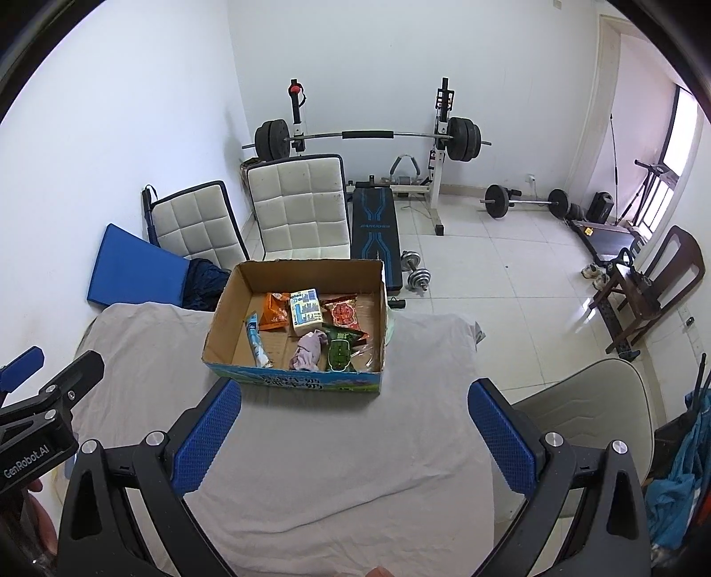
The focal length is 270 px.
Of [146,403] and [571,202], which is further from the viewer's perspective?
[571,202]

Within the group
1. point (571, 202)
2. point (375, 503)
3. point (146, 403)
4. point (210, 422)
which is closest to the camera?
point (210, 422)

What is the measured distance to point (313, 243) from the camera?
122.0 centimetres

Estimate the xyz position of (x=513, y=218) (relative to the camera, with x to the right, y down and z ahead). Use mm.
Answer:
(1423, -739, 2064)

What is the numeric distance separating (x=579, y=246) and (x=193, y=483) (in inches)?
111.47

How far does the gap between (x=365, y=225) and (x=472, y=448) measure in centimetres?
149.8

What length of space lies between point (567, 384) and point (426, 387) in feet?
1.411

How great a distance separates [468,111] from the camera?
1627 millimetres

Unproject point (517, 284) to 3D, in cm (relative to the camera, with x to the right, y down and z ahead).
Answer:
(109.8, -10.9, 159.7)

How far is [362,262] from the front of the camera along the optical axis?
57.9cm

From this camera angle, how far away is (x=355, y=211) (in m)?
1.792

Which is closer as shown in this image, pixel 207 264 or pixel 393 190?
pixel 207 264

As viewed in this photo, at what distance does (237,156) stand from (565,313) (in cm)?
259.3

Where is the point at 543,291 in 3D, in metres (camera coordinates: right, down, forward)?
(1.300, -0.066, 1.554)

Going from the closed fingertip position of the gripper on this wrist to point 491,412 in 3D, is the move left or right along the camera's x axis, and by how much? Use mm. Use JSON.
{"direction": "right", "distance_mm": 51}

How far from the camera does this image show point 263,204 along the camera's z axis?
1.066 meters

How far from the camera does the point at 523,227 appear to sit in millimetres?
1973

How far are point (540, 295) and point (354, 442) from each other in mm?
1680

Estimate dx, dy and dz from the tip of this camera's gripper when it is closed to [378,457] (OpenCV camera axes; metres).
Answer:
(0.044, 0.248, 0.309)

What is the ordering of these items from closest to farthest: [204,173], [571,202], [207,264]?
[207,264] < [204,173] < [571,202]

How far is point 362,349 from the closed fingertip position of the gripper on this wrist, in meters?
0.442

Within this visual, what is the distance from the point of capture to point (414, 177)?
6.805 feet

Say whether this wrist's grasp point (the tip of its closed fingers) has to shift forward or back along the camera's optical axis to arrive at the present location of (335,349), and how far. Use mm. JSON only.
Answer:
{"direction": "forward", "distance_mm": 378}

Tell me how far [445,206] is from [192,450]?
2397 mm

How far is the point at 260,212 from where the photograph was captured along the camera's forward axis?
1089 mm

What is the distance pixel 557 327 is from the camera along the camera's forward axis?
4.532 ft

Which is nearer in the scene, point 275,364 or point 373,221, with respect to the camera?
point 275,364
